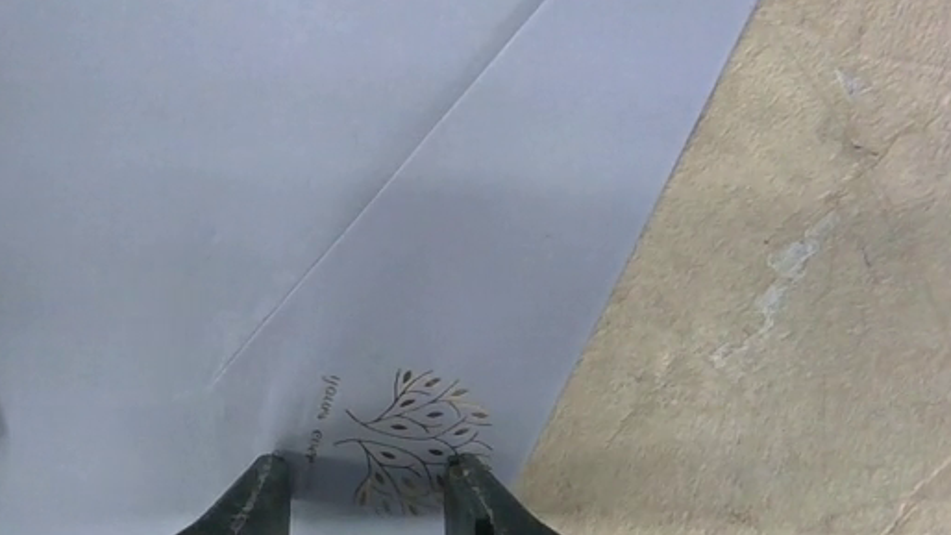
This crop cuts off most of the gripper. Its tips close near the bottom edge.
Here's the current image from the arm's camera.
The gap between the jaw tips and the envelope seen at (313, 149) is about 7 cm.
